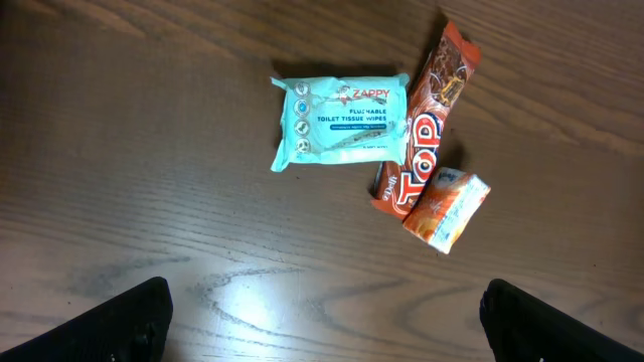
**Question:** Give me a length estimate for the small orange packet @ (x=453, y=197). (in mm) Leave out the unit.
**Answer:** 71

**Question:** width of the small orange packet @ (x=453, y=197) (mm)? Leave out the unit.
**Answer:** 45

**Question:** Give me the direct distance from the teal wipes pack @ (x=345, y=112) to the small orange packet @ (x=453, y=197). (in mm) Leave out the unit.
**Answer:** 120

